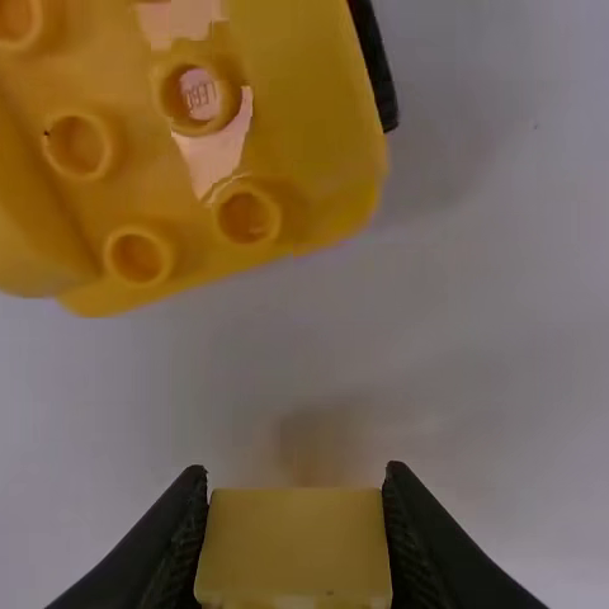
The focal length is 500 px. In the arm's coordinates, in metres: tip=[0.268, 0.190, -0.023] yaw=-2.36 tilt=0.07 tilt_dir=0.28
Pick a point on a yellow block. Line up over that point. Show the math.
Yellow block: at (306, 548)
Spot straight below the gripper: (298, 492)
Offset right in the image ~ 0.002 m
Offset up in the image ~ 0.001 m
Image right, in the arm's axes = (cos(yaw), sin(yaw)) = (cos(-2.36), sin(-2.36)) = (-0.710, -0.704)
Image up, in the arm's axes = (-sin(yaw), cos(yaw)) = (0.704, -0.710)
Move = offset right * image right + offset up * image up = 0.002 * (-0.710, -0.704) + 0.001 * (0.704, -0.710) = (-0.001, -0.002) m
New position = tip + move = (0.268, 0.190) + (-0.001, -0.002) = (0.267, 0.188) m
Length of the move = sqrt((-0.001)**2 + (-0.002)**2) = 0.002 m
Lined up already (within 0.02 m)? 0.002 < 0.02, so yes
